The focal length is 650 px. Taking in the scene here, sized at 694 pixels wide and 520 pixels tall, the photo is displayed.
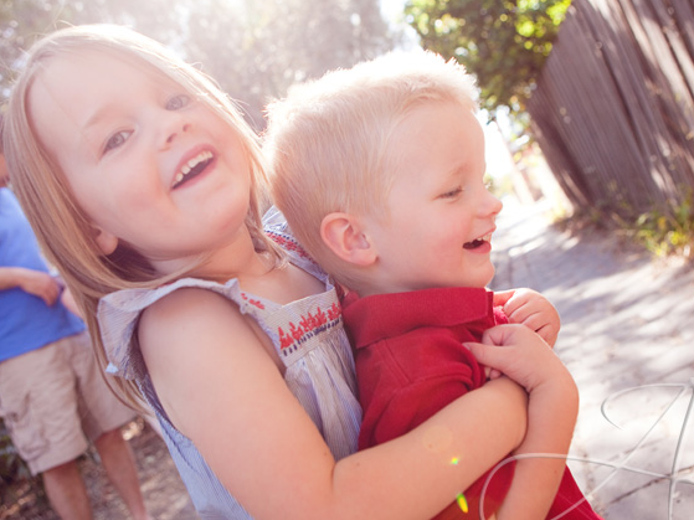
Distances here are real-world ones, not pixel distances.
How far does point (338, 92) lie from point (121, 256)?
0.48 meters

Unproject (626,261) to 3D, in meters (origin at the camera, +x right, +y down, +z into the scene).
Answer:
(2.21, 0.01, 5.10)

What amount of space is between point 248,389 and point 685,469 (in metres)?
1.74

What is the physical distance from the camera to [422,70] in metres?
1.09

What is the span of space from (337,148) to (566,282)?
4.67 meters

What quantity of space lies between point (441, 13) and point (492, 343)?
6.62 metres

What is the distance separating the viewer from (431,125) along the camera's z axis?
40.3 inches

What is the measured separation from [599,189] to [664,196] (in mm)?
1956

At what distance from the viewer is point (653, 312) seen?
11.6 ft

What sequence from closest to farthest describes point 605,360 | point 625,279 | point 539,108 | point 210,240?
1. point 210,240
2. point 605,360
3. point 625,279
4. point 539,108

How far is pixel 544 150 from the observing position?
8.12m

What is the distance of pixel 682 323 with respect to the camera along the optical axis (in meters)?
3.16

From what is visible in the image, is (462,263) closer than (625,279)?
Yes

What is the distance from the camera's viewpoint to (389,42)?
10.7m

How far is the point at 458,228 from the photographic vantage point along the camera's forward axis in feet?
3.41

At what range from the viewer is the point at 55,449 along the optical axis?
117 inches

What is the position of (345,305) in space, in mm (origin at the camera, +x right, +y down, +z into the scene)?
(-2, 84, 1190)

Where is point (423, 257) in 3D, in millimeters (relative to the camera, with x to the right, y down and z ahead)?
(127, -4, 1065)

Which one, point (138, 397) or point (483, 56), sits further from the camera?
point (483, 56)

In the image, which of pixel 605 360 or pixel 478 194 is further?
pixel 605 360

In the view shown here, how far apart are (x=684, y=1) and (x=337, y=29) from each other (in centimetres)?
809

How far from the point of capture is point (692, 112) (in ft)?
12.0

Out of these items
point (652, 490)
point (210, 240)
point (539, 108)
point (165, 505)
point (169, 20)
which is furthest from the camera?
point (169, 20)
